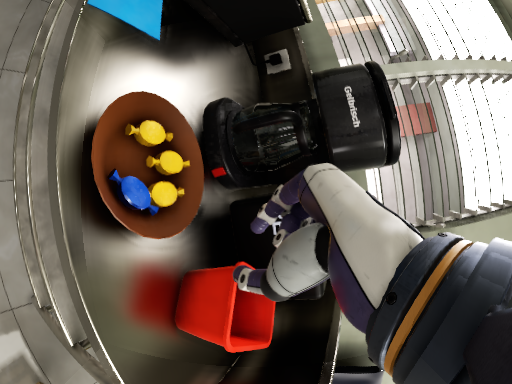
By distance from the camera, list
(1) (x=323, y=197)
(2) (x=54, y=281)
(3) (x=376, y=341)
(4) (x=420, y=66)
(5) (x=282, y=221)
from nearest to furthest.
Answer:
(3) (x=376, y=341), (1) (x=323, y=197), (5) (x=282, y=221), (2) (x=54, y=281), (4) (x=420, y=66)

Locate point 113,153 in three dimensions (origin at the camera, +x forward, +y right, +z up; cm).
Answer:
(20.1, -15.1, 4.1)

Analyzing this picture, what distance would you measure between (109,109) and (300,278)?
8.46 inches

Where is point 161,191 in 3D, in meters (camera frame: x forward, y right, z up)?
(0.243, -0.109, 0.001)

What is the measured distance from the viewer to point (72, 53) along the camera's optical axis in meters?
0.146

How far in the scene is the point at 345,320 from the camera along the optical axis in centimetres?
68.1

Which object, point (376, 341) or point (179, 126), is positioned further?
point (179, 126)

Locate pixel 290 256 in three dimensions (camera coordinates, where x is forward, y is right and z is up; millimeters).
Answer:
(101, 16, -30)

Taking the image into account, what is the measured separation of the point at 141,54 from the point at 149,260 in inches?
10.80

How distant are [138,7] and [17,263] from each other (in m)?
0.981

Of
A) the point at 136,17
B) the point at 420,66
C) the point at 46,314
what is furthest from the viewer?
the point at 420,66

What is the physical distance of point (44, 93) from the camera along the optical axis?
0.311 meters

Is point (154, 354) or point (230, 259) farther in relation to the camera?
point (230, 259)

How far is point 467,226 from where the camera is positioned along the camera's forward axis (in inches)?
19.68

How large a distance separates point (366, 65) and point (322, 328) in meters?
0.511

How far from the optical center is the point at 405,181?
319.3 cm

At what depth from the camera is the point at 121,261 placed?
195 millimetres

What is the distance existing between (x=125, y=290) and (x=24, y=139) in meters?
0.772

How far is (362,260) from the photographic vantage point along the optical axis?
0.070 meters

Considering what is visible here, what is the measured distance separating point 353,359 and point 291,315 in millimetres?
522

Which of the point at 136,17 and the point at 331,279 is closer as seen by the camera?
the point at 331,279

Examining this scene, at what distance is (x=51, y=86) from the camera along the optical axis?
0.326 m

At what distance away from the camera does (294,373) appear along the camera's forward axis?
286mm
